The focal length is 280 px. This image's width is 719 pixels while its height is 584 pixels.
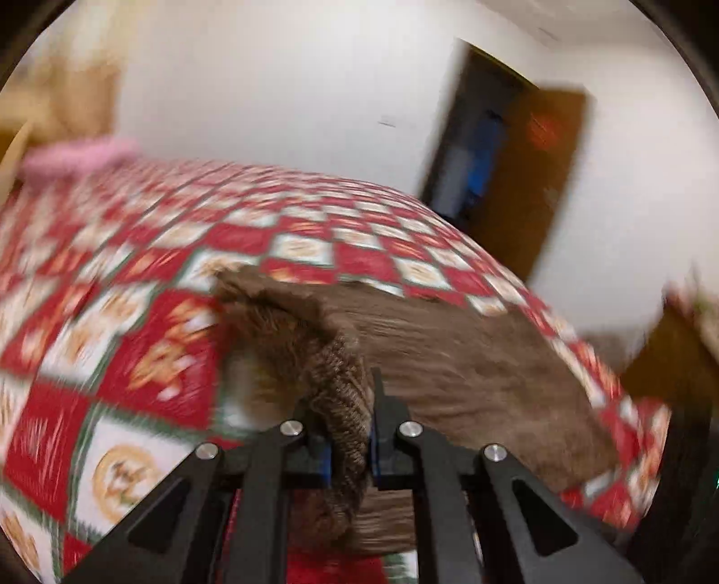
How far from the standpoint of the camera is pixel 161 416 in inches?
5.04

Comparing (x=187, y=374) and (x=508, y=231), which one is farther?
(x=508, y=231)

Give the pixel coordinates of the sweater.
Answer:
[472,369]

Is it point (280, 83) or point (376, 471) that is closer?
point (376, 471)

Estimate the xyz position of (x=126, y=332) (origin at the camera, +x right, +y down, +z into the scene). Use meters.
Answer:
(-0.198, 0.031, 0.172)

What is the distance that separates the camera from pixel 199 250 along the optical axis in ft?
1.042

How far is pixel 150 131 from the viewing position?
1.295 m

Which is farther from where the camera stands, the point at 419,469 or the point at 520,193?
the point at 520,193

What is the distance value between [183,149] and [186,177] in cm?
124.0

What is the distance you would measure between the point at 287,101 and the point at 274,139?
299mm

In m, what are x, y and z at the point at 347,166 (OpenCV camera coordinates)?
(-0.086, -0.923, 1.883)

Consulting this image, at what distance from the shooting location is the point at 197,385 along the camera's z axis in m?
0.160

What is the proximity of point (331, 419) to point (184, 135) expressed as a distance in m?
2.130

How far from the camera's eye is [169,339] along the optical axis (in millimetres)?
184

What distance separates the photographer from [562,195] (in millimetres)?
1640

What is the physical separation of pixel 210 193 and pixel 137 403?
56.5 cm

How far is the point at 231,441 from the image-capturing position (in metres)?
0.136

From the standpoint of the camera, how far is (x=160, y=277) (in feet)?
0.818
